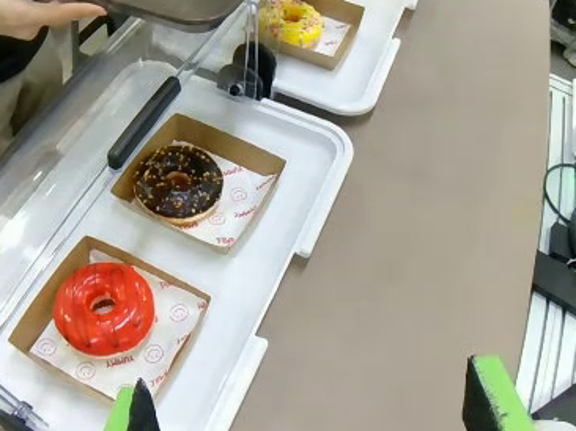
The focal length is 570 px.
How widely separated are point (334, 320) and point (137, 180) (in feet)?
0.811

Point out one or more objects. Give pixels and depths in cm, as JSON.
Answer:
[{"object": "red donut", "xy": [104, 307], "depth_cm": 49.6}]

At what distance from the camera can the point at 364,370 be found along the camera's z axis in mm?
526

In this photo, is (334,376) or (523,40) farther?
(523,40)

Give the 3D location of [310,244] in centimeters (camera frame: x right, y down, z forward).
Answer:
(2.3, 2.9, 56.3)

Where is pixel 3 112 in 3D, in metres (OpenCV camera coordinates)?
(-0.500, -0.183, 0.910)

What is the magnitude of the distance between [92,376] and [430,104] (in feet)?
1.771

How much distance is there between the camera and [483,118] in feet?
2.441

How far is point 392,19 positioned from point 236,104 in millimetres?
318

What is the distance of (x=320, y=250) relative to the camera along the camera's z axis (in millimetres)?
593

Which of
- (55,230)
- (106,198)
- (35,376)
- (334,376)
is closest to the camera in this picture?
(55,230)

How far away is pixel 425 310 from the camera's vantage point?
1.874 ft

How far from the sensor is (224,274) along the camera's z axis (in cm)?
55.2

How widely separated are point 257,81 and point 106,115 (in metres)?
0.243

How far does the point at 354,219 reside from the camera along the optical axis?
0.621 m

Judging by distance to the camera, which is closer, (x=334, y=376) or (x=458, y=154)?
(x=334, y=376)

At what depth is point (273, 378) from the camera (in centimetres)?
50.9

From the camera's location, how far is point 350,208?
627 millimetres
